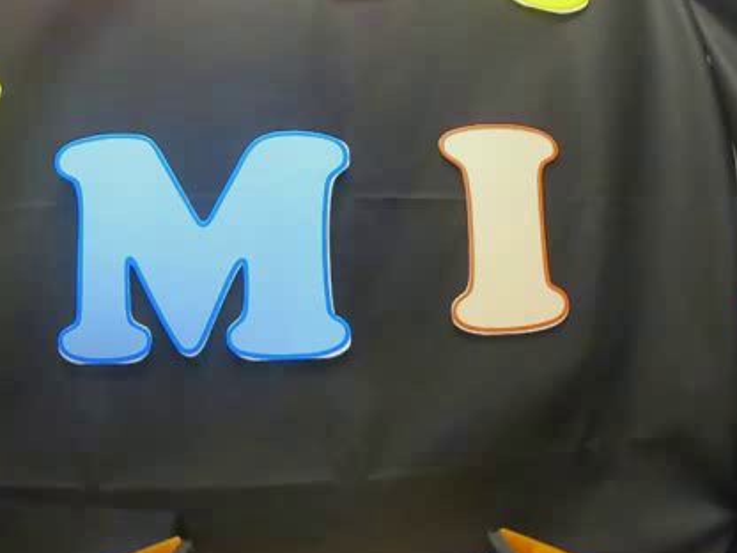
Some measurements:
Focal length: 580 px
Which of these is closer to the viewer: the spot at (679, 348) or the spot at (34, 11)?
Answer: spot at (34, 11)
How far apart are the spot at (2, 305) and the spot at (294, 112) in real space, point to point? [inches]
Answer: 17.6
How far does the spot at (296, 254) sit from the spot at (691, 507)? [inches]
Answer: 30.3
Distance between the spot at (411, 369) and the spot at (679, 348) please
[inches]
Answer: 16.3
depth of the spot at (2, 305)
[inches]
Answer: 22.9
Could you estimate how far the spot at (296, 254) is from the camera? [inches]
Answer: 25.9
Is the spot at (411, 369) more than 20 inches from where the picture was taken? Yes or no?
Answer: yes
